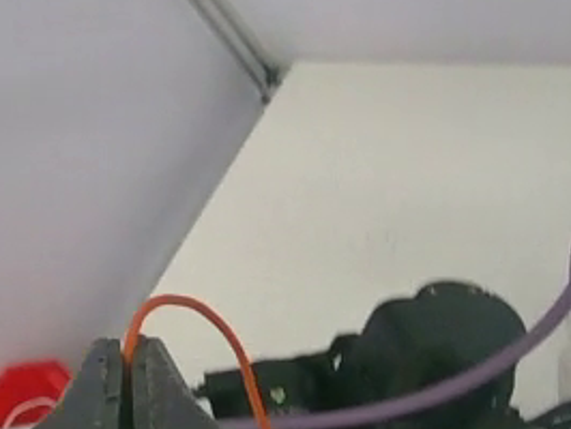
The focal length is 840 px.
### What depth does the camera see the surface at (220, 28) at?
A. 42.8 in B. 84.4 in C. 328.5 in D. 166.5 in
A

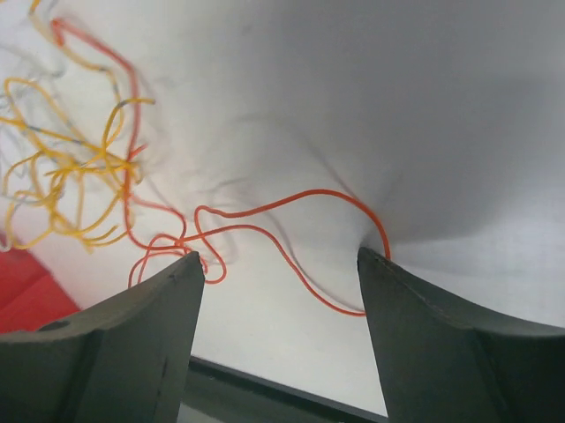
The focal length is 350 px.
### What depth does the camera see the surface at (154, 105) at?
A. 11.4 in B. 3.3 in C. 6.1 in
C

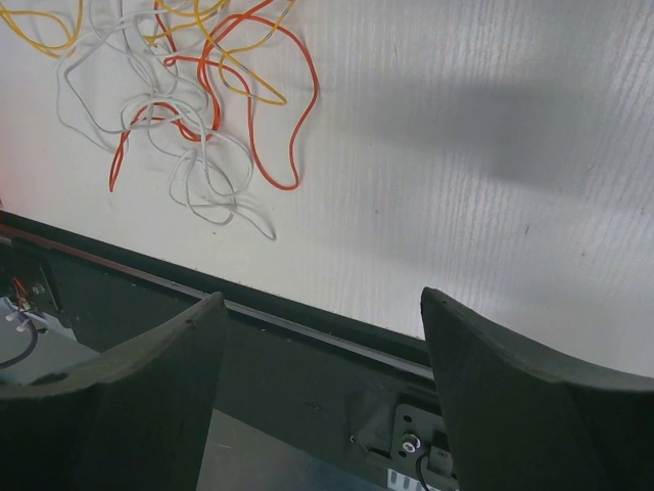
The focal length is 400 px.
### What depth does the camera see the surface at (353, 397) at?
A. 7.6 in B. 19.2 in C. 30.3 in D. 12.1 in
D

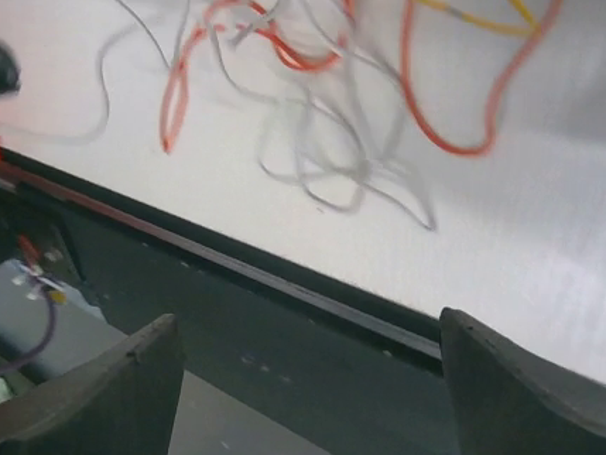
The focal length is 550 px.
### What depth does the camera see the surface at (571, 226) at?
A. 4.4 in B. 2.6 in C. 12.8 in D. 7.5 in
D

